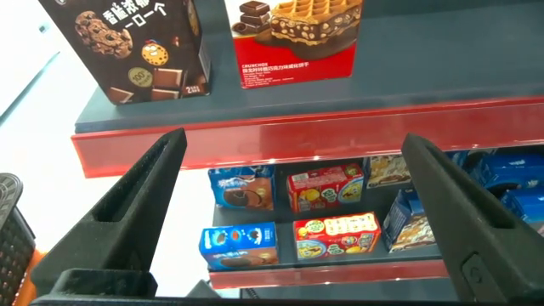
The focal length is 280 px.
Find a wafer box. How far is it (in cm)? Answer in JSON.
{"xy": [293, 34], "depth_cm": 24.3}
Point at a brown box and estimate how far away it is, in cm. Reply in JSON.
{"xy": [134, 37], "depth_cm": 24.6}
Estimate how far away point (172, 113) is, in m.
0.266
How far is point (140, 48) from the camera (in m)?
0.253
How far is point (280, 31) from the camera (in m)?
0.241
